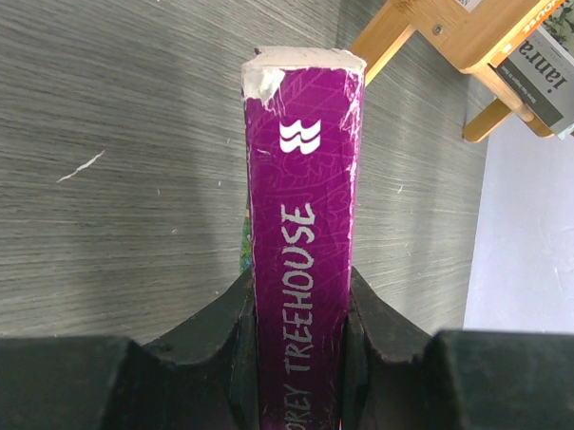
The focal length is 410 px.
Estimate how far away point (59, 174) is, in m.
0.184
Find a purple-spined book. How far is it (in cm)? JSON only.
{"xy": [302, 82], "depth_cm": 7.6}
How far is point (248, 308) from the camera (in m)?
0.098
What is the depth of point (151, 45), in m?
0.210
